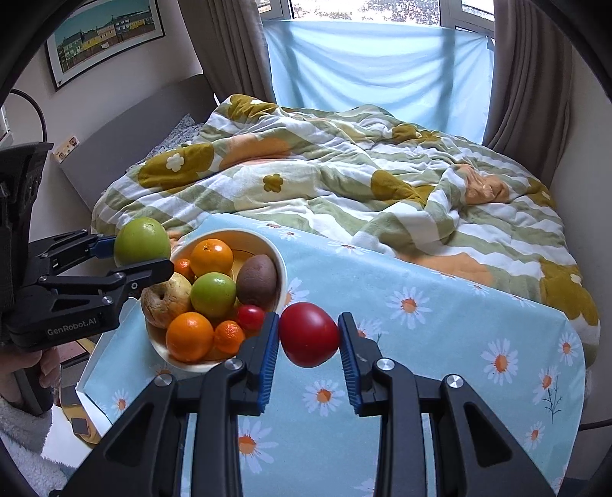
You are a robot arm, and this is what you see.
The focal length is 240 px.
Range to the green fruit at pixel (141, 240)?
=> Roughly 5.6 inches from the viewpoint.
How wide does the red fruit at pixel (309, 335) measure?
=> It measures about 1.1 inches.
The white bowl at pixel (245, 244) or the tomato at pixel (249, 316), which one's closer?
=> That would be the tomato.
